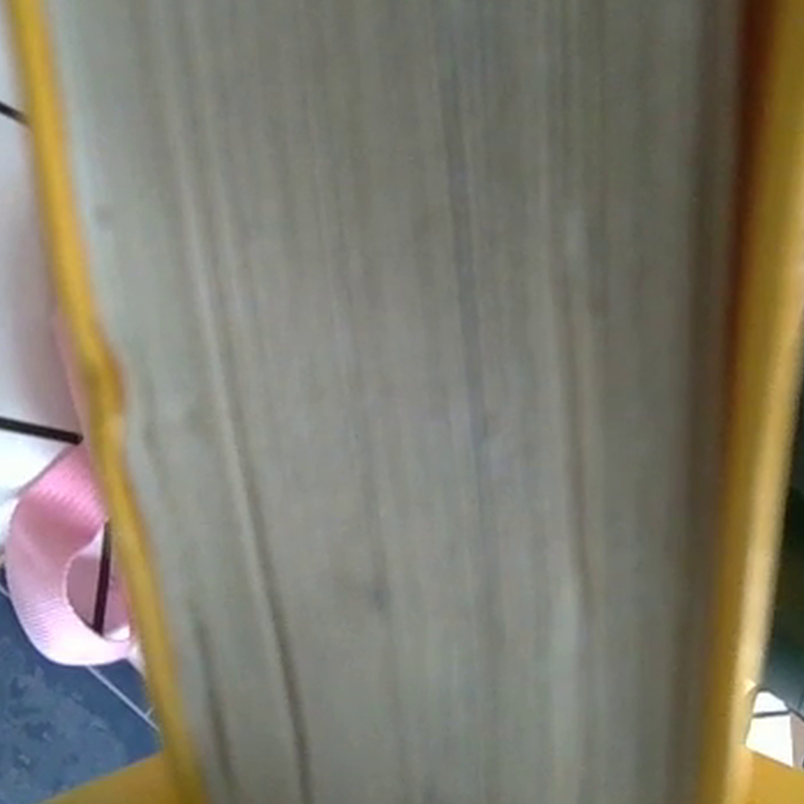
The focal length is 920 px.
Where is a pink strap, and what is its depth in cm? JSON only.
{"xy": [58, 548], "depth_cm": 27.5}
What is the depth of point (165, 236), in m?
0.051
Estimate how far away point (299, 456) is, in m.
0.054
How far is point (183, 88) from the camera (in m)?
0.049
